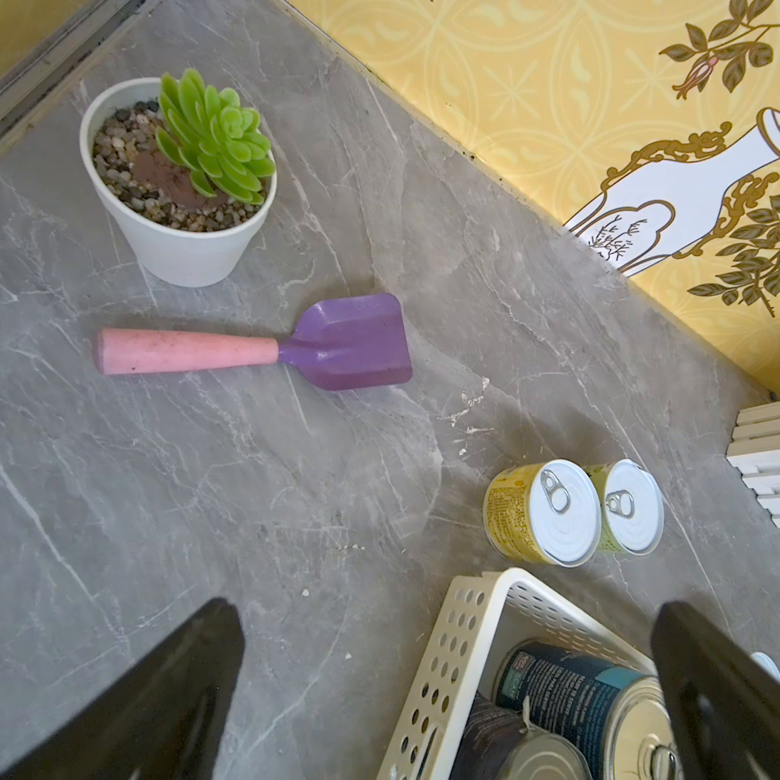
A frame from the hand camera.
Question: The purple scoop at 346,342 is how far from the camera? [millimetres] Answer in a sentence.
Answer: The camera's distance to the purple scoop at 346,342 comes out to 338 millimetres.

Question: How far to the side of the end effector does the purple scoop at 346,342 lie? [millimetres] Answer in a sentence.
Answer: Seen from the wrist camera, the purple scoop at 346,342 is offset from the fingertips by 72 millimetres to the left.

